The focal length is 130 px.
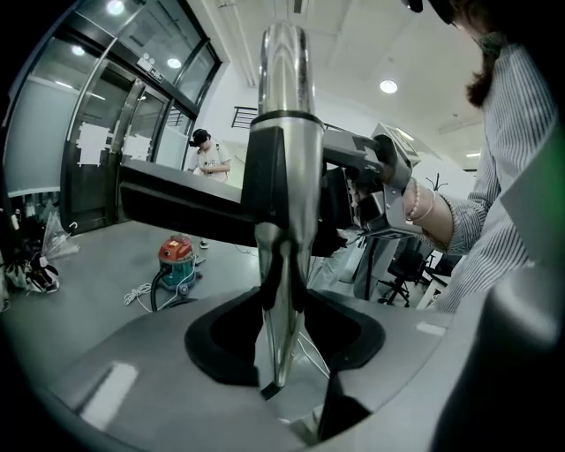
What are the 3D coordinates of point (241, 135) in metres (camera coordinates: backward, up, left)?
(-3.830, 2.956, 1.363)

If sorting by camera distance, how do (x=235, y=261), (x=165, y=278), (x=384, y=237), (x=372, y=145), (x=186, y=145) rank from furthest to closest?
(x=186, y=145), (x=235, y=261), (x=165, y=278), (x=384, y=237), (x=372, y=145)

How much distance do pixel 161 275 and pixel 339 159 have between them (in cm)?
120.7

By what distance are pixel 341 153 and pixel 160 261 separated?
128.3cm

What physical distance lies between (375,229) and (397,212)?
34mm

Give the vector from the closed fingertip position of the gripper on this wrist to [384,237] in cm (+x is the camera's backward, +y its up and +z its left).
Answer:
(-5.1, 3.6, -13.5)

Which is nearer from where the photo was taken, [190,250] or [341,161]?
[341,161]

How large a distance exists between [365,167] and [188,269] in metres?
1.31

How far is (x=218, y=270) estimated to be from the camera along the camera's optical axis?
4.664ft

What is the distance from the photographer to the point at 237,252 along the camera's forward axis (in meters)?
2.00

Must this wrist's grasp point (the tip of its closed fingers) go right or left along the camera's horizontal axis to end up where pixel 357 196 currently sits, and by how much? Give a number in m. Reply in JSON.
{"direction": "right", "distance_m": 0.096}

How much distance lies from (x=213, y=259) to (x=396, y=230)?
1878 mm

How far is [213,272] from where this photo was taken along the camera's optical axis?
1363 mm

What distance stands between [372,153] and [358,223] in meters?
0.09

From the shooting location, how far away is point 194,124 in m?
2.59

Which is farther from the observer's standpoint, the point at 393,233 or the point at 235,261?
the point at 235,261

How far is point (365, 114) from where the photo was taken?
12.235ft

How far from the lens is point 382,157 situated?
12.6 centimetres

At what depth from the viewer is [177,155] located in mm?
2532

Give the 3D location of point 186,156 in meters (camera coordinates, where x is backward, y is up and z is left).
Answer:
(-2.766, 1.746, 2.455)

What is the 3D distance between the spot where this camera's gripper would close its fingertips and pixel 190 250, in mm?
1196

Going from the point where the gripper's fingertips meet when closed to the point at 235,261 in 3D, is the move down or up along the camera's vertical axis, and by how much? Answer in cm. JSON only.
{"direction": "down", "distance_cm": 45.0}

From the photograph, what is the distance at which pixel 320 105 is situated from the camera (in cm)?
368.2

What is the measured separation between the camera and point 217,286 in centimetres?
117.5

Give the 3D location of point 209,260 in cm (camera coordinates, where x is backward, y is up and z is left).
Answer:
(-155.3, -46.3, 93.4)

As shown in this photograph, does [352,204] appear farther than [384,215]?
Yes

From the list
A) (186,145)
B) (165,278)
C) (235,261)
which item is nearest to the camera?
(165,278)
